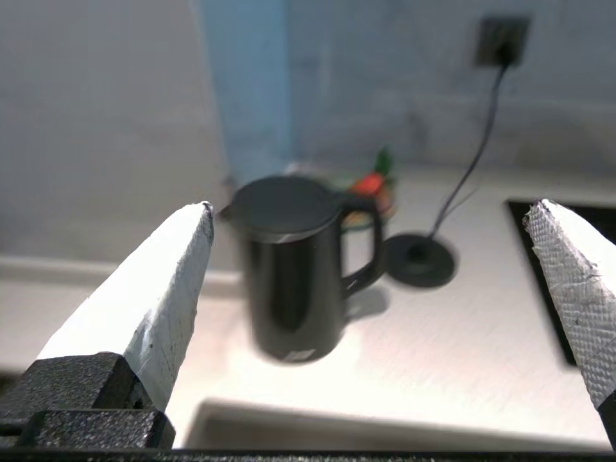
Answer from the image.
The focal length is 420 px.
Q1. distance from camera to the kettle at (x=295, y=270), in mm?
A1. I'd say 477 millimeters.

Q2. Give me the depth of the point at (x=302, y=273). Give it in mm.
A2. 482 millimeters or so.

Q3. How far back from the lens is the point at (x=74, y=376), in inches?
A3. The point at (x=74, y=376) sits about 3 inches away.

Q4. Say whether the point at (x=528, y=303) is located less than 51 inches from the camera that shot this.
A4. Yes

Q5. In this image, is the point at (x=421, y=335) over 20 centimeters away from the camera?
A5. Yes

